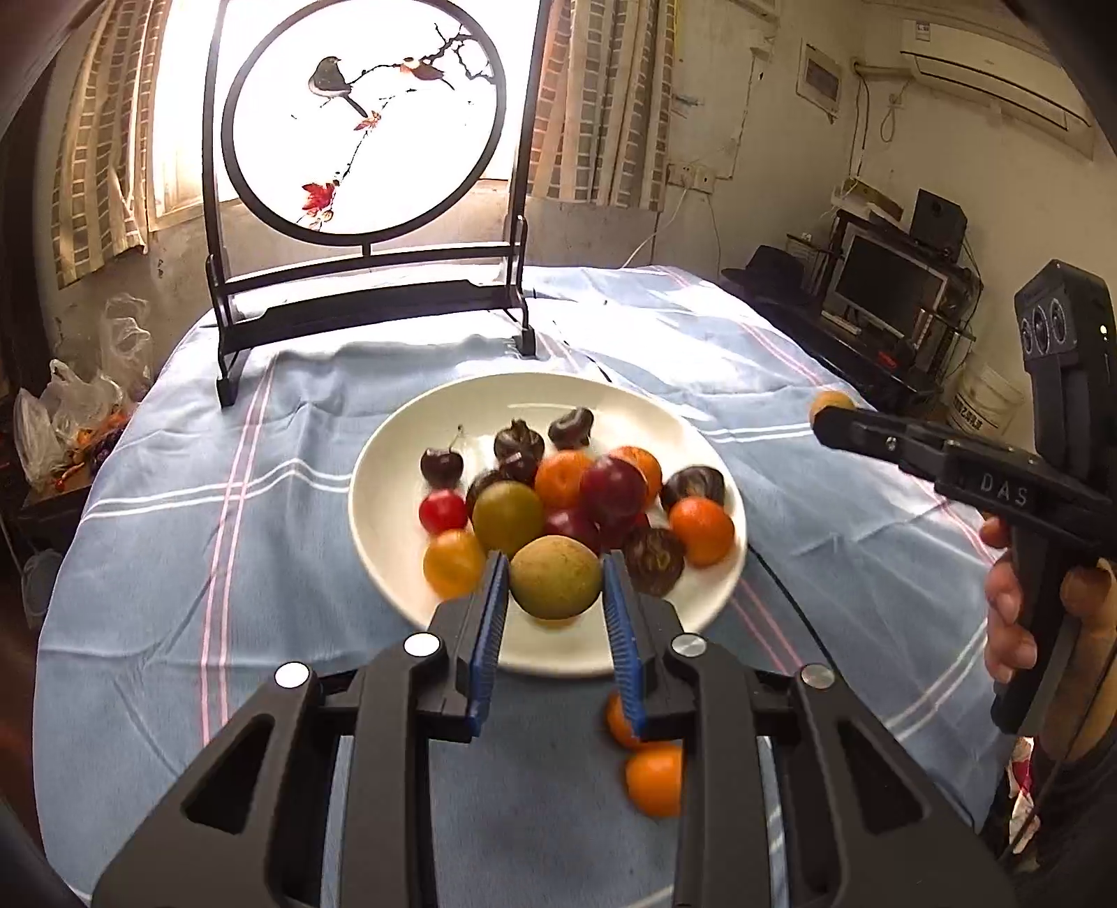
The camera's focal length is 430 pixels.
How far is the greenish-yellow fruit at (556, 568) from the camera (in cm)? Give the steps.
Real size: about 2.4 cm
Endpoints: (556, 535), (556, 621)
Apparent size = 621 - 535 = 86 px
Distance from the camera = focal length * real size / apparent size = 430 * 2.4 / 86 = 12.0 cm
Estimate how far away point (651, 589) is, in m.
0.23
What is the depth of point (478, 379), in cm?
34.8
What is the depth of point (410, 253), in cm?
41.0
